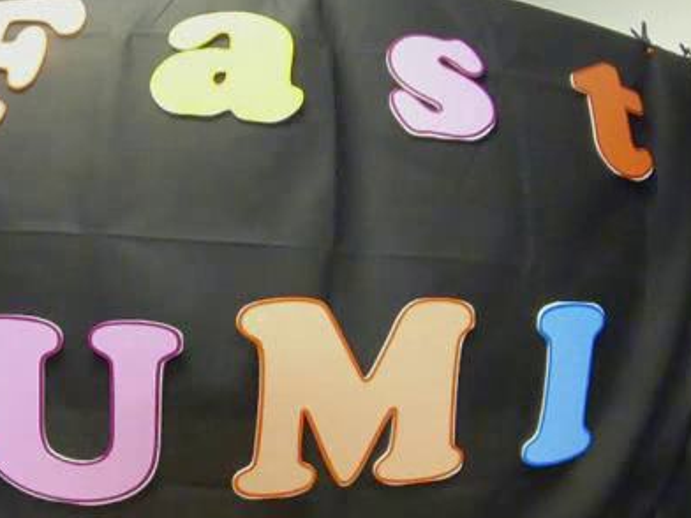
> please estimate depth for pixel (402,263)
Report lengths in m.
It's about 0.827 metres away.
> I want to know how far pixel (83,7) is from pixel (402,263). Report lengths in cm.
Approximately 70.9 centimetres.
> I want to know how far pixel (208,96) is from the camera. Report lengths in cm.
Depth: 81.3 centimetres.
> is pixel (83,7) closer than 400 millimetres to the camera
no
